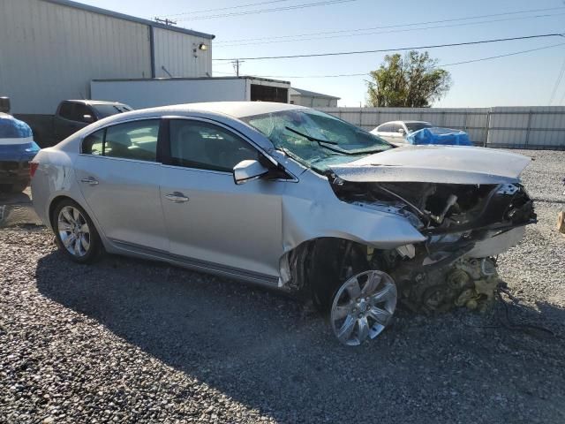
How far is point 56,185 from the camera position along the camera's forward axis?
4.63 meters

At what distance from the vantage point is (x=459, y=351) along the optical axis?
121 inches

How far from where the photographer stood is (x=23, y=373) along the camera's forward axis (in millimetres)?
2879

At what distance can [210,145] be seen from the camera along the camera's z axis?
3.73m

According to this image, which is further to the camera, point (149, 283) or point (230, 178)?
point (149, 283)

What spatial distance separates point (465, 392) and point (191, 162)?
2623 mm

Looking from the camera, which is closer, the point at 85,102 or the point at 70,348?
the point at 70,348

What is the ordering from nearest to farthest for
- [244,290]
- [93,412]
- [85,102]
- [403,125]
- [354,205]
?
[93,412] < [354,205] < [244,290] < [85,102] < [403,125]

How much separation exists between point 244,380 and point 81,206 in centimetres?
267

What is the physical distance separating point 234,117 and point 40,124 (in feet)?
49.2

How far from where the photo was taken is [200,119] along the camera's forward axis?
378 cm

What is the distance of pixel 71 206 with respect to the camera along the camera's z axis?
15.2 feet

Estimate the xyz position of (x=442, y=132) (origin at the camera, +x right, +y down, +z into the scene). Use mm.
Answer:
(4986, -2459, 13992)

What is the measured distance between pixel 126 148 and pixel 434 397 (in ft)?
10.8

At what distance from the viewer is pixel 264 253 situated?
3.40 m

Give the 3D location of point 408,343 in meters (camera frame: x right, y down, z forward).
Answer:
(0.89, 0.93, 3.19)

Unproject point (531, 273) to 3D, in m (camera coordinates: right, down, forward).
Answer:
(2.44, 0.60, 4.42)

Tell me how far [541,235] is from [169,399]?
5.08 metres

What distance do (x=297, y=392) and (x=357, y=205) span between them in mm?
1248

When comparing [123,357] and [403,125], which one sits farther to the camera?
[403,125]

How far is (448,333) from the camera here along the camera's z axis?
3.28 meters

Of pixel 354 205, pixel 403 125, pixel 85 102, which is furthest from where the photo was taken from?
pixel 403 125

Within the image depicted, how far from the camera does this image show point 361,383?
278 centimetres
